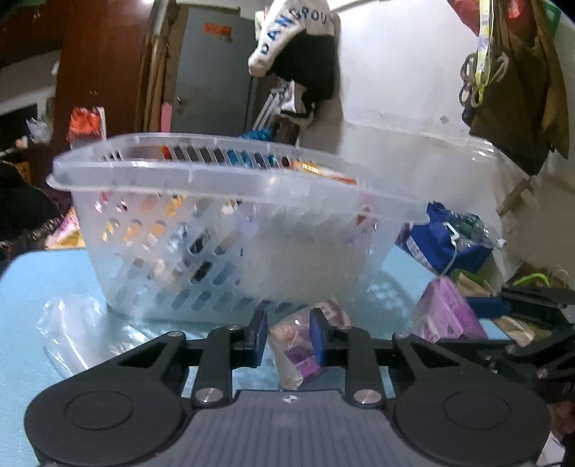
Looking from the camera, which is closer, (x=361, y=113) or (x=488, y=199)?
(x=488, y=199)

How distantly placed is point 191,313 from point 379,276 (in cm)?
23.8

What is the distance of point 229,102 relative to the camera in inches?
88.79

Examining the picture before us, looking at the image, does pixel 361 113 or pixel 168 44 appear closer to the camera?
pixel 361 113

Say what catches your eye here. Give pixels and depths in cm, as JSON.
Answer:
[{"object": "pink packet", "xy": [293, 348], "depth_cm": 14.6}]

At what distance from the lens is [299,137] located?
1.53 m

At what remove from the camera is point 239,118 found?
7.837 ft

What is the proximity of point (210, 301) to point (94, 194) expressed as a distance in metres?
0.12

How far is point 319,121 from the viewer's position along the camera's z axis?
1339 millimetres

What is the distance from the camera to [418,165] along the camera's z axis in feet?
2.77

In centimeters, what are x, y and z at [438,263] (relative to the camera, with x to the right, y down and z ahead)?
(39.9, 2.0, 63.6)

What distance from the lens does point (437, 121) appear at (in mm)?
732

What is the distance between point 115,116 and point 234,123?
3.874 ft

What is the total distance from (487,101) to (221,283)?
1.954ft

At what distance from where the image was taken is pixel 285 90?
57.62 inches

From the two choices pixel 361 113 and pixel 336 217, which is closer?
pixel 336 217

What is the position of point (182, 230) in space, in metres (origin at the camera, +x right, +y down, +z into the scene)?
(-0.067, -0.016, 0.161)

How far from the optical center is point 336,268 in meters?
0.21
